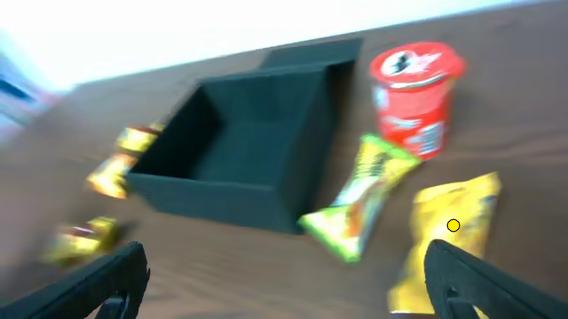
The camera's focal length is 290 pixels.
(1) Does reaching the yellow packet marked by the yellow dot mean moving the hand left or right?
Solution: Right.
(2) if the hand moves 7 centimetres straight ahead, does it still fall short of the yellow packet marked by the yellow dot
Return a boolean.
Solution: True
